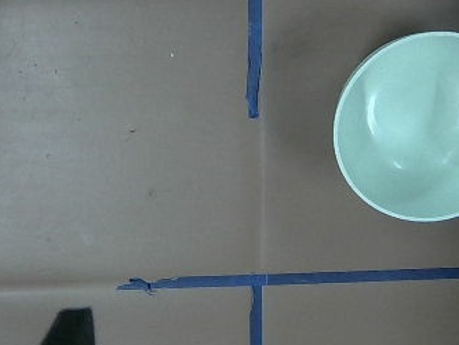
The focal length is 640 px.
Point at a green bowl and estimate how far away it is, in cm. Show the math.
Pixel: (433, 120)
Edge pixels: (432, 32), (432, 220)
Apparent size = 220 - 32 = 188 px
True size ~ 13.3 cm
Distance = focal length * true size / apparent size = 640 * 13.3 / 188 = 45.3 cm
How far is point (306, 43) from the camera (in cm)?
46.9
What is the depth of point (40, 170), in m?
0.49
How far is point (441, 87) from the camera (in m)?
0.48
